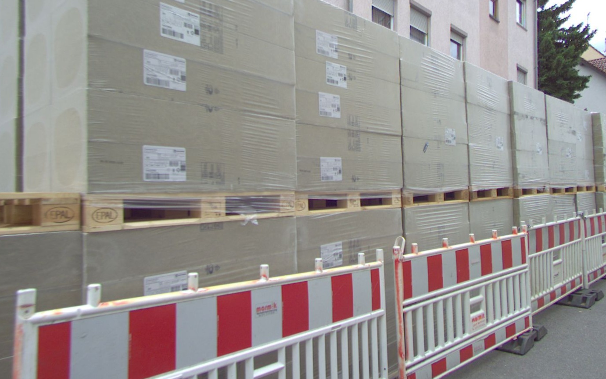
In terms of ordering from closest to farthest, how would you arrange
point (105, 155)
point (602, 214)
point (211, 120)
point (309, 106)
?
point (105, 155)
point (211, 120)
point (309, 106)
point (602, 214)

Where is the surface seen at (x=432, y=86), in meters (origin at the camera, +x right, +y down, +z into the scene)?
(1.12, -0.86, 3.78)

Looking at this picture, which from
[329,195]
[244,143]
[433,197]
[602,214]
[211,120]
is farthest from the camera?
[602,214]

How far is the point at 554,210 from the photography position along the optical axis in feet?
19.9

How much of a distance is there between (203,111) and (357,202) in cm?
135

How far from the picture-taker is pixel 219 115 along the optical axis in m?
2.16

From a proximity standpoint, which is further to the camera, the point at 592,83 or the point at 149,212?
the point at 592,83

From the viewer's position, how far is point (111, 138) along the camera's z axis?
5.82 ft

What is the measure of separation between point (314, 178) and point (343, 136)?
1.31 feet

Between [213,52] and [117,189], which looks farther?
[213,52]

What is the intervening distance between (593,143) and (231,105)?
768cm

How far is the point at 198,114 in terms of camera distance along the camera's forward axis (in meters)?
2.11

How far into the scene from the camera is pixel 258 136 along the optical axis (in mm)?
2366

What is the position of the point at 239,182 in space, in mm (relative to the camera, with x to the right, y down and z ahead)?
(-328, -36, 2236)

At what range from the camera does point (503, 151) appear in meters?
4.91

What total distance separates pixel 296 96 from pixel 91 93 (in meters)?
1.23

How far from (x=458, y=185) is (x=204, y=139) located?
2.86m

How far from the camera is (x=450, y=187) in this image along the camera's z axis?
13.8 feet

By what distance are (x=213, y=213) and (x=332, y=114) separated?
3.23 ft

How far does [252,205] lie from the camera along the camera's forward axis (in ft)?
9.02

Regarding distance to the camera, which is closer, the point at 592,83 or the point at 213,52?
the point at 213,52

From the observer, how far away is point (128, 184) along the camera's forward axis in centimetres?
179

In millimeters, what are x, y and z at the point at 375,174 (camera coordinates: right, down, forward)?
(530, -109, 3187)
